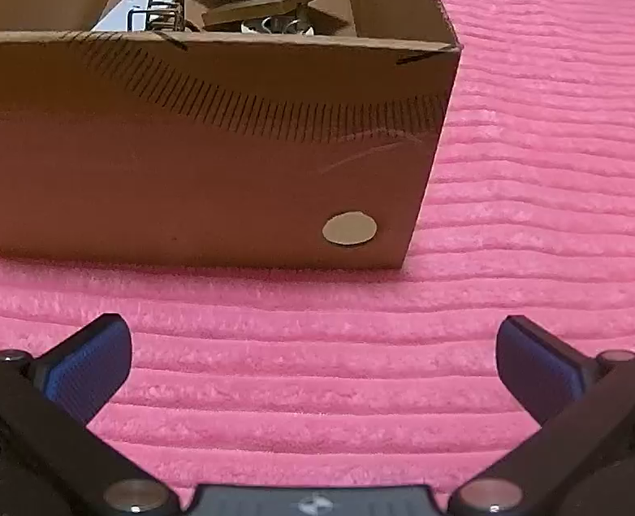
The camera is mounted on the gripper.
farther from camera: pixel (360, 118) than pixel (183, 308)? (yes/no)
no
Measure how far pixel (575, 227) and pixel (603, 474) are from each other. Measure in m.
0.291
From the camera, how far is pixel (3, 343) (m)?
0.255
